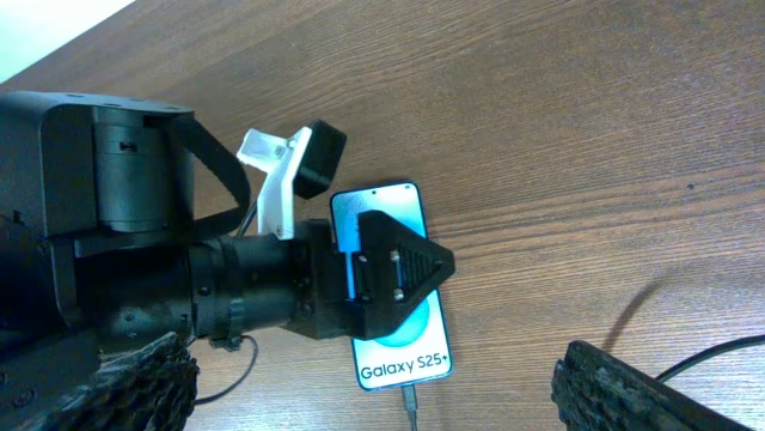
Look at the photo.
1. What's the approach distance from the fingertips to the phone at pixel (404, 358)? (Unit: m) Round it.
0.15 m
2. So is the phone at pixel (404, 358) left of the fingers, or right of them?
right
